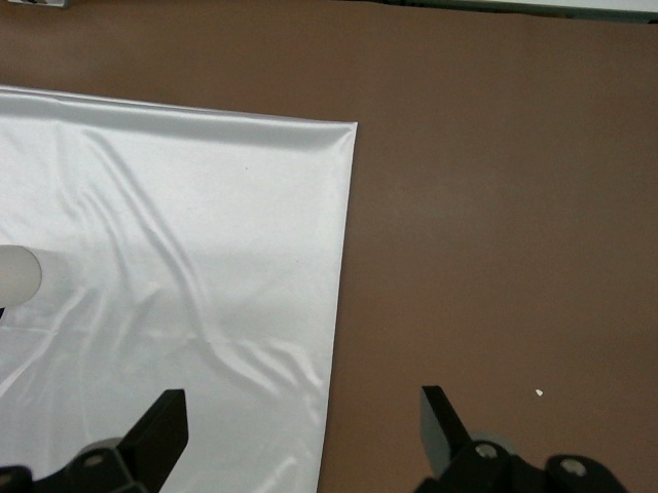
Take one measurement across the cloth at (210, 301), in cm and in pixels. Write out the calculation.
Actual size ~ 43.4 cm
Endpoints: (42, 284), (335, 315)
Size in pixels = sqrt((335 - 42)**2 + (315 - 284)**2) = 295 px
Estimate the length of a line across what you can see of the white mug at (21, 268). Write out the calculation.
Actual size ~ 8.2 cm
Endpoints: (21, 247), (21, 302)
Size in pixels = 302 - 247 = 55 px
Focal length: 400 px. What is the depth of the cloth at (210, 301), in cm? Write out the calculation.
Distance from the camera = focal length * actual size / size in pixels = 400 * 43.4 / 295 = 58.8 cm
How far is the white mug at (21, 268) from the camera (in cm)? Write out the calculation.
Distance from the camera = focal length * actual size / size in pixels = 400 * 8.2 / 55 = 59.6 cm
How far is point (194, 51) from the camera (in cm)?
56.1
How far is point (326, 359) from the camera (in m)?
0.573
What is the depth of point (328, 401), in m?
0.580
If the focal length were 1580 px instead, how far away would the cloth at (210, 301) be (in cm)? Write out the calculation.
Distance from the camera = focal length * actual size / size in pixels = 1580 * 43.4 / 295 = 232.4 cm
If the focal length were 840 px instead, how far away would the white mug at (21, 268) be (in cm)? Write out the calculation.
Distance from the camera = focal length * actual size / size in pixels = 840 * 8.2 / 55 = 125.2 cm
